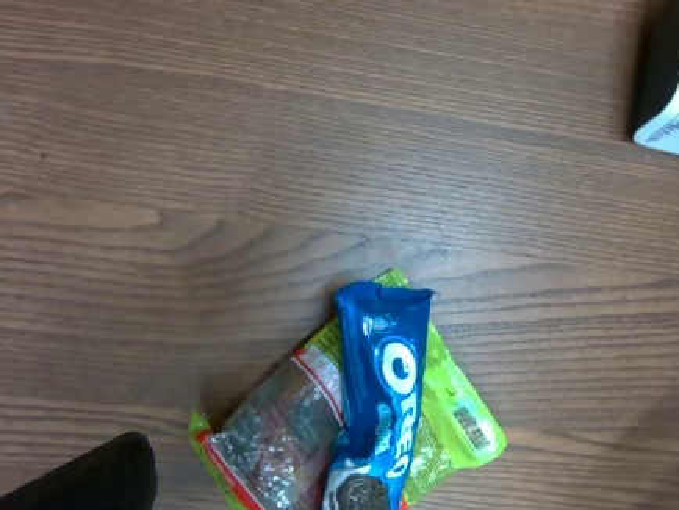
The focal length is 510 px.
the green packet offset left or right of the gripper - left: 0.085 m
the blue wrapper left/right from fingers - left: 0.018 m
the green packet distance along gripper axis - 0.144 m
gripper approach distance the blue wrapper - 0.181 m
